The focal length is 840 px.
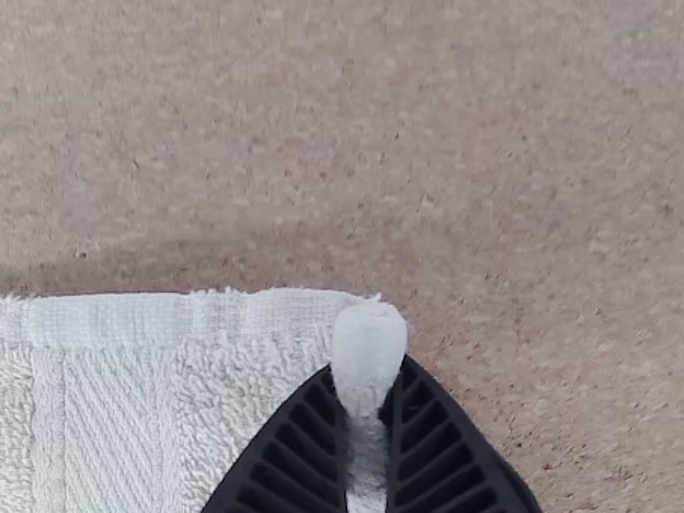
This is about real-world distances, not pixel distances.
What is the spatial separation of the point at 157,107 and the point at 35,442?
6.5cm

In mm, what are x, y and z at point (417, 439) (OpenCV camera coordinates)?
(11, 28, 125)

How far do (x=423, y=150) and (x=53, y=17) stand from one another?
0.259 feet

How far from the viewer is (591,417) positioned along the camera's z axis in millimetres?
135

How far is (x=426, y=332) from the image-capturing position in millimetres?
139

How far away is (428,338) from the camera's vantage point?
139 millimetres

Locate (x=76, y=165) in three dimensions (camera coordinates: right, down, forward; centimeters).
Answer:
(-4.9, -1.7, 14.6)

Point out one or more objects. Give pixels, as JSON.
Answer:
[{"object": "flat woven band", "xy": [114, 453]}]

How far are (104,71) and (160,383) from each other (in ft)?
0.196

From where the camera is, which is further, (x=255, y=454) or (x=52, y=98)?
(x=52, y=98)

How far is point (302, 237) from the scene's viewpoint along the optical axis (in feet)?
0.466

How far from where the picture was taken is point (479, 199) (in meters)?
0.142

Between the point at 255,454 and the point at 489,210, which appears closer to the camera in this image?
the point at 255,454

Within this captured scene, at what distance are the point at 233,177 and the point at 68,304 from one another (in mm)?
37

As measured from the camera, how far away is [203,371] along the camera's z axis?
138mm

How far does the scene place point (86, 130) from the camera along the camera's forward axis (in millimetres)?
147

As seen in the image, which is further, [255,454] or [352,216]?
[352,216]

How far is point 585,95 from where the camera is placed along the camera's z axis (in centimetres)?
14.4
